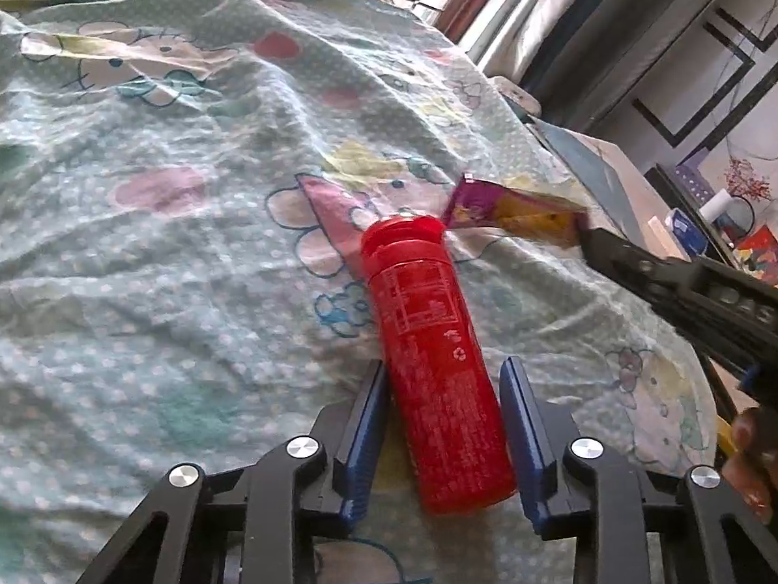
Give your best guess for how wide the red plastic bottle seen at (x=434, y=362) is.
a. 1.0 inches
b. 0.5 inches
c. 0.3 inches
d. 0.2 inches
a
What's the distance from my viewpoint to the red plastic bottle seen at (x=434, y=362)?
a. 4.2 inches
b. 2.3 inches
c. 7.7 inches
a
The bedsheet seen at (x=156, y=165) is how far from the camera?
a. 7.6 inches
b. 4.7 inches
b
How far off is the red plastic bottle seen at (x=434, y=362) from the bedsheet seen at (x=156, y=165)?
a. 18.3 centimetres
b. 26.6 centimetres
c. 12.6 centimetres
c
